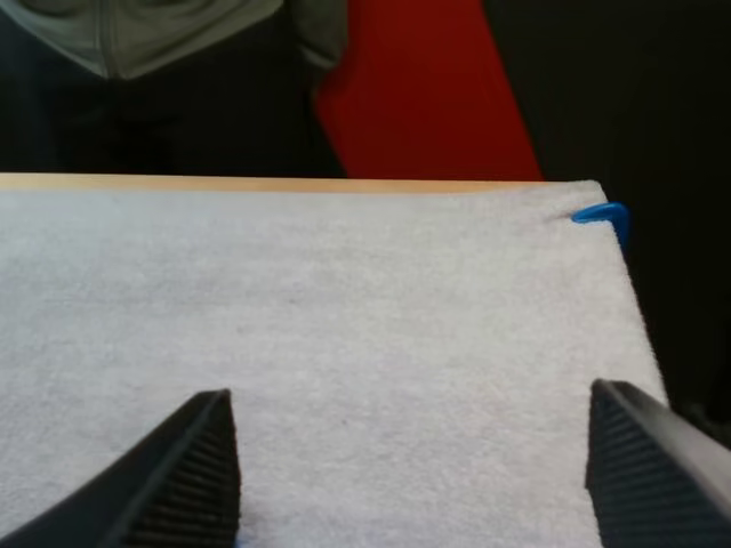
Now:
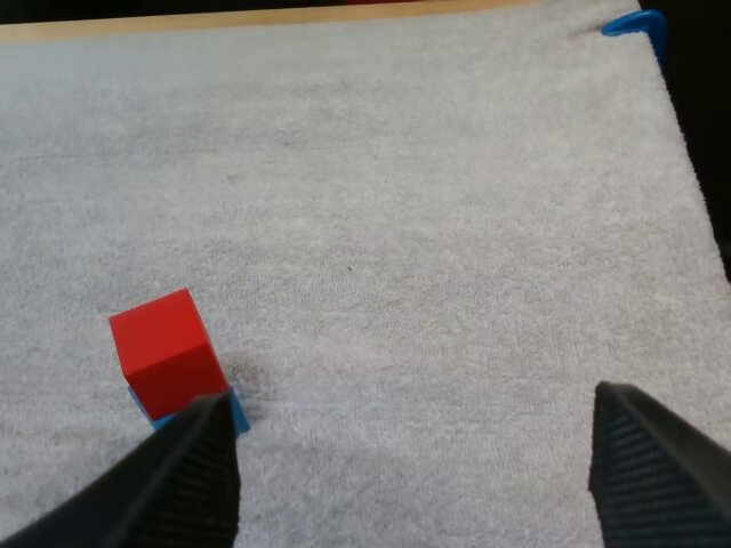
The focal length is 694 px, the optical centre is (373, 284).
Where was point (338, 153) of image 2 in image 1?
[338, 313]
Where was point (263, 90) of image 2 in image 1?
[273, 251]
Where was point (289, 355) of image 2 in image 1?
[286, 503]
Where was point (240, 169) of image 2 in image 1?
[249, 322]
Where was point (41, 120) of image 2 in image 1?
[69, 265]
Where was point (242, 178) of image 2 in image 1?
[251, 331]
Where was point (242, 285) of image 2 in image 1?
[246, 433]
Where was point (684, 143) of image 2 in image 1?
[643, 324]
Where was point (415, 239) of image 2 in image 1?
[404, 397]
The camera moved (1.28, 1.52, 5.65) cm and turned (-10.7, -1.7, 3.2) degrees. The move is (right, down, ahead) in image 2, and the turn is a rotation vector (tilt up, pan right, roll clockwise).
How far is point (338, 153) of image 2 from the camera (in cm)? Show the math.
Match in image 1: (338, 313)
Lens distortion: small
With the camera's turn undone = (338, 313) rotated by (10.7, 1.7, -3.2) degrees = (356, 184)
Disparity in y = 184 − 153 = 31 px
Pixels from centre = 184 − 284 = -100 px
Depth = (focal length × move down − pixels from centre × move ahead) ÷ disparity = (694 × 1.52 − (-100) × 5.65) ÷ 31 = (1054.88 − (-565)) ÷ 31 = 1619.88 ÷ 31 = 52.3 cm
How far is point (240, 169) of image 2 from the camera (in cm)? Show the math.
Match in image 1: (249, 322)
Lens distortion: small
With the camera's turn undone = (249, 322) rotated by (10.7, 1.7, -3.2) degrees = (268, 198)
Disparity in y = 198 − 169 = 29 px
Pixels from centre = 198 − 284 = -86 px
Depth = (focal length × move down − pixels from centre × move ahead) ÷ disparity = (694 × 1.52 − (-86) × 5.65) ÷ 29 = (1054.88 − (-485.9)) ÷ 29 = 1540.78 ÷ 29 = 53.1 cm
